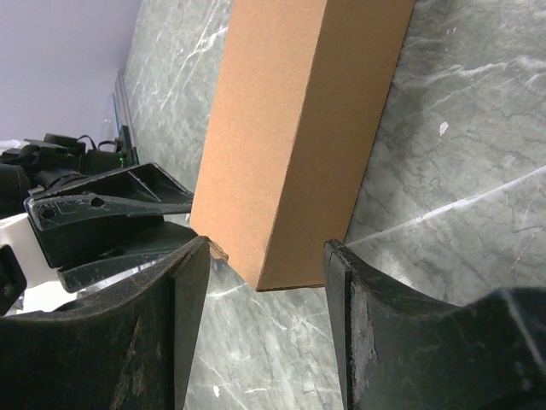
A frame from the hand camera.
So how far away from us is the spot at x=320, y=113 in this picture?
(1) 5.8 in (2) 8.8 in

1

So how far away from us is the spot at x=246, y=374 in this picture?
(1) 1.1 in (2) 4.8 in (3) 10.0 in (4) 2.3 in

3

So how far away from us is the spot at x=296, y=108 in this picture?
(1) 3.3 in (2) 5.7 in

2

